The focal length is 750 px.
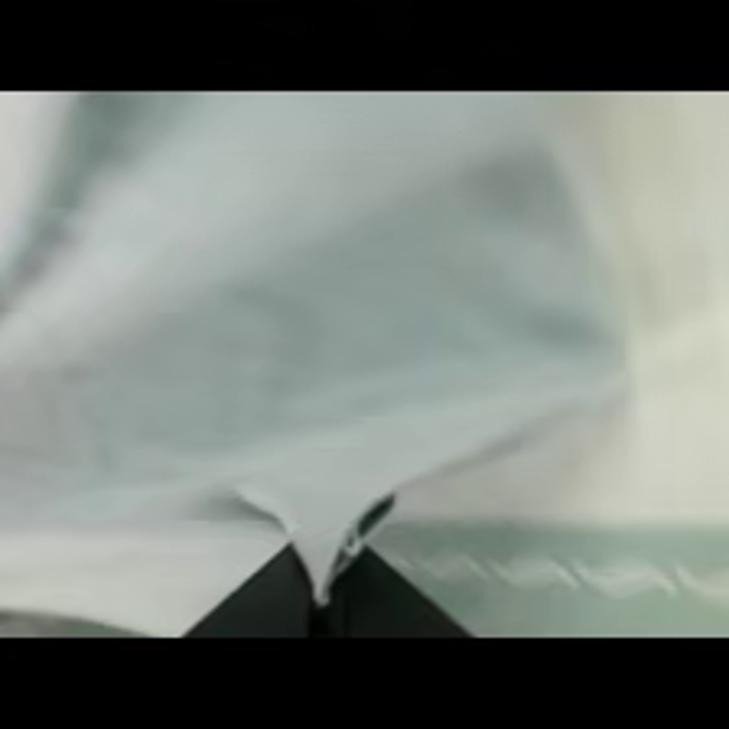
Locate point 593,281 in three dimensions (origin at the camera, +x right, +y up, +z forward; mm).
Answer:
(93, 41, 249)

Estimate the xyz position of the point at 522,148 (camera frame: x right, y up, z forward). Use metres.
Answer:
(0.067, 0.084, 0.243)

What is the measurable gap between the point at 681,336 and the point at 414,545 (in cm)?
13.9

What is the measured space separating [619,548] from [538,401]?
6.0 cm

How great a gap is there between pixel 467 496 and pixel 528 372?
5.8cm

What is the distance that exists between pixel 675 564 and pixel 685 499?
0.081 ft

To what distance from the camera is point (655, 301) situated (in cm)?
23.9

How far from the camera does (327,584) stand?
0.605ft

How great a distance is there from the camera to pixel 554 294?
26.0 centimetres

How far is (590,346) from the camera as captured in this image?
258 millimetres

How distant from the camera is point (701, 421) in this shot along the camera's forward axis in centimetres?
24.2

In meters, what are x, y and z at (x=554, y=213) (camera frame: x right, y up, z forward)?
(0.079, 0.064, 0.248)

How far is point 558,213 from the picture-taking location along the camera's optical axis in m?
0.247

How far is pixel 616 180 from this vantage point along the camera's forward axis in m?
0.231

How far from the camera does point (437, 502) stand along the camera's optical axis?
1.020ft

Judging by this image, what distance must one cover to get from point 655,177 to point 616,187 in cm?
1.2

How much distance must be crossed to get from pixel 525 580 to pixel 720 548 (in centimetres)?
7.3

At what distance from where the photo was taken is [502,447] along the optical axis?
0.942 ft
